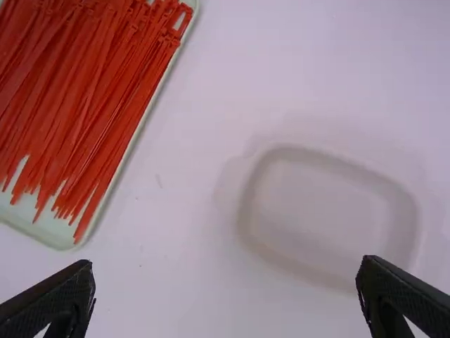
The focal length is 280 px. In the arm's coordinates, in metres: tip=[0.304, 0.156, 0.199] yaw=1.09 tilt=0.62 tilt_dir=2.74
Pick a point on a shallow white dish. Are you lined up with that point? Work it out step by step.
Shallow white dish: at (327, 215)
Where the gripper would land, going straight down: (240, 234)
Offset right in the picture ≈ 0.101 m
Offset up in the picture ≈ 0.021 m
Picture right, in the arm's axes = (cos(yaw), sin(yaw)) = (cos(1.09), sin(1.09)) = (0.462, 0.887)
Picture up, in the arm's axes = (-sin(yaw), cos(yaw)) = (-0.887, 0.462)
Move = offset right * picture right + offset up * picture up = 0.101 * (0.462, 0.887) + 0.021 * (-0.887, 0.462) = (0.028, 0.099) m
Target = tip + move = (0.304, 0.156) + (0.028, 0.099) = (0.332, 0.255) m
Length of the move = sqrt(0.028^2 + 0.099^2) = 0.103 m
Lined up (within 0.02 m)? 0.103 >= 0.02, so no
